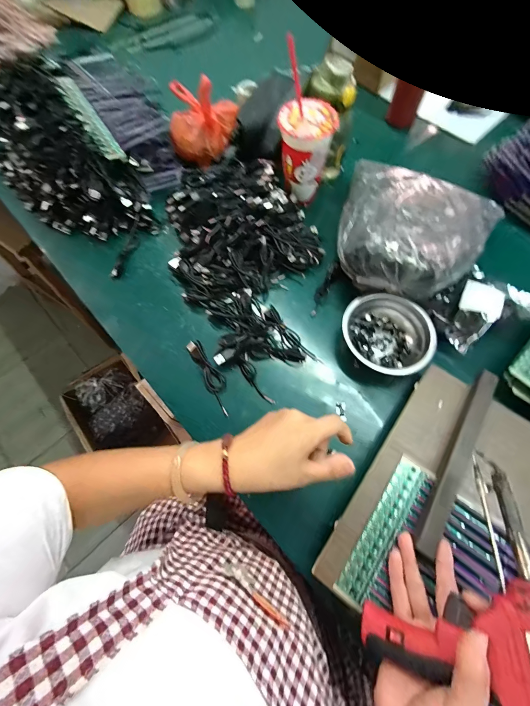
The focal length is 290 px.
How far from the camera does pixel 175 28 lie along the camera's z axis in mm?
824

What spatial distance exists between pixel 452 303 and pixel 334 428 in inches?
11.82

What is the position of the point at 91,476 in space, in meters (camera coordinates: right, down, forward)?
(-0.180, 0.128, 0.296)

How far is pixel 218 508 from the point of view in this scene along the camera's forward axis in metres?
0.459

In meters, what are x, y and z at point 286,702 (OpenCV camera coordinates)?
(0.014, 0.236, 0.193)

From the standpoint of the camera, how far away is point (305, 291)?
492 mm

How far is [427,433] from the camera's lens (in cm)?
36.2

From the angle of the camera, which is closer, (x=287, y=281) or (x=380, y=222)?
(x=380, y=222)

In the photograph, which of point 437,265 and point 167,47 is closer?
point 437,265

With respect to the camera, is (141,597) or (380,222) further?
(380,222)

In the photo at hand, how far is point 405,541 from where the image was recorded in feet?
1.000

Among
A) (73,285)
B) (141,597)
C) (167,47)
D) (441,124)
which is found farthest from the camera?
(167,47)

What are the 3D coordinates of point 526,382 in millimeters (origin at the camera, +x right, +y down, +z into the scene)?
(341, 39, 374)

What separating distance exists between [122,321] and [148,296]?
59 mm

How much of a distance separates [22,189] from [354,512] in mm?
793

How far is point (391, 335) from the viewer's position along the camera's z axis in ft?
1.477

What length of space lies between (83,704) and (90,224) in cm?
59.4

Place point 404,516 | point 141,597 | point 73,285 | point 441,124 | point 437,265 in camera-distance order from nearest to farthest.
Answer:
point 141,597
point 404,516
point 437,265
point 73,285
point 441,124

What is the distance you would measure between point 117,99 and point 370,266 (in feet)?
1.869

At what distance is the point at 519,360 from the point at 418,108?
0.595m

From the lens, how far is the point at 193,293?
1.531 ft

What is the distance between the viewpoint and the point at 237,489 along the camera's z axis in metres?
0.268

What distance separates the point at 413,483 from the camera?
1.107ft
